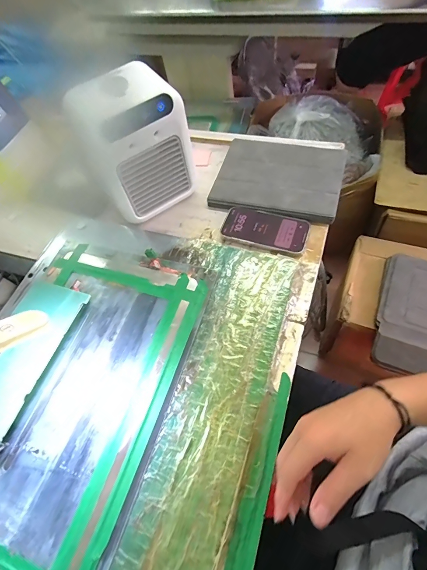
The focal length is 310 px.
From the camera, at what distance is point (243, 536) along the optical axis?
1.168ft

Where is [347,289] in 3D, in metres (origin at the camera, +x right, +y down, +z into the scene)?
(0.399, 0.014, 0.937)

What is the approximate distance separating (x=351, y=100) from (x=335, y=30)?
308 mm

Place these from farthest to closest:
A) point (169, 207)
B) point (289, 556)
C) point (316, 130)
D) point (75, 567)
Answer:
1. point (316, 130)
2. point (169, 207)
3. point (289, 556)
4. point (75, 567)

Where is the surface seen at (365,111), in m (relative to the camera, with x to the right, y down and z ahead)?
(0.571, -0.654, 1.186)

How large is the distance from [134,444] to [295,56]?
7.155 ft

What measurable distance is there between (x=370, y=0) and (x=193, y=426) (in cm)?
119.9

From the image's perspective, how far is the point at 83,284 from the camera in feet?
1.77

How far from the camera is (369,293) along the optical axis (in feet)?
2.97

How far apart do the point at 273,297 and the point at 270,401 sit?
0.15 metres

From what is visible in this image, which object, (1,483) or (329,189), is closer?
(1,483)

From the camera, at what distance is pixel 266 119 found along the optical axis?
140.9 cm

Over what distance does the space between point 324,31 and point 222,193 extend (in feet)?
2.48

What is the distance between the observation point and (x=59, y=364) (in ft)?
1.54

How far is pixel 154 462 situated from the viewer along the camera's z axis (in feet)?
1.29

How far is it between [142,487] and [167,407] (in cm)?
9.4

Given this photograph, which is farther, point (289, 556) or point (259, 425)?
point (289, 556)

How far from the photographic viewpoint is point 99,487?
38.7cm

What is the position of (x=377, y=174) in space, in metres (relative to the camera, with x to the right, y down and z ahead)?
(0.543, -0.364, 1.043)

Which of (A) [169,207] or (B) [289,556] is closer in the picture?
(B) [289,556]

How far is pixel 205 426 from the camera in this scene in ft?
1.33

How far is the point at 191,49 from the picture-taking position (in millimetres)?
1331

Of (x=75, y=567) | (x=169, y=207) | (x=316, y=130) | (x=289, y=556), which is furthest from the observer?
(x=316, y=130)
